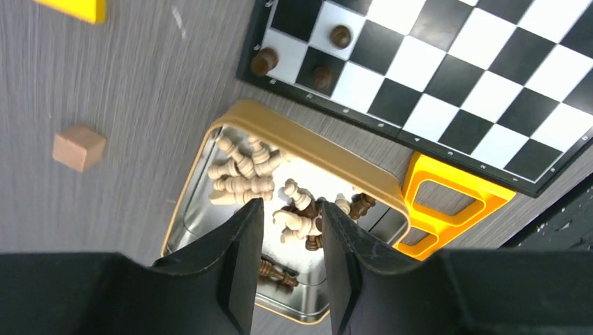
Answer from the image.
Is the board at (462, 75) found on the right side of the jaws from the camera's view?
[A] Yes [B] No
A
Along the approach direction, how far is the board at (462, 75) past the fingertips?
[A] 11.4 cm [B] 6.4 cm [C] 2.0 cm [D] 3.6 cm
A
